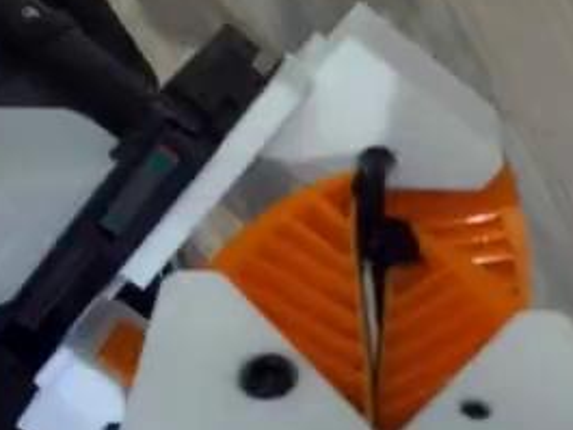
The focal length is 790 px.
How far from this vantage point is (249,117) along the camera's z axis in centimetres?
18.5

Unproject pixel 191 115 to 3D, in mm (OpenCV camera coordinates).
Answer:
(-23, -24, 194)

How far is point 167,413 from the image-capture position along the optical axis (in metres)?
0.133

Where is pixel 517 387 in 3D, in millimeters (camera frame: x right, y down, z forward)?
(43, 32, 144)

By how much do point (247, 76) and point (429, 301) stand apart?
0.083m

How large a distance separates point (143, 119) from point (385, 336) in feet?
0.269

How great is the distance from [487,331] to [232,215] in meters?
0.279

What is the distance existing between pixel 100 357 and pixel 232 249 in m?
0.104

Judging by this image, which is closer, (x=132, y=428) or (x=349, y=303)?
(x=132, y=428)

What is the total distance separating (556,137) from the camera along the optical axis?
363 mm

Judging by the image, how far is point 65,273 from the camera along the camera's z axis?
8.65 inches

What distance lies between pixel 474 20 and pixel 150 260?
0.681 ft

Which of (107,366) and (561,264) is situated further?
(561,264)

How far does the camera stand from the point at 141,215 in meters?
0.203

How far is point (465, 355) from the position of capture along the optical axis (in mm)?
158

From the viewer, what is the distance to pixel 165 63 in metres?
0.400

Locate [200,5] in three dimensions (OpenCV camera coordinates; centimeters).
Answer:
(-4.1, -10.1, 38.0)

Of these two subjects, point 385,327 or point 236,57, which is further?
point 236,57

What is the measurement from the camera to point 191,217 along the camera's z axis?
201mm

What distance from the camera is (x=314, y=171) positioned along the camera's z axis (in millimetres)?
210

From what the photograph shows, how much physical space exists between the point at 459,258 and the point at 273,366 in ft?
0.185

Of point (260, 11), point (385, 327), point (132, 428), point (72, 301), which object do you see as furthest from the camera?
point (260, 11)

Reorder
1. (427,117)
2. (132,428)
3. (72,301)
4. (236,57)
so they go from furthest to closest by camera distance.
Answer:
(72,301)
(236,57)
(427,117)
(132,428)
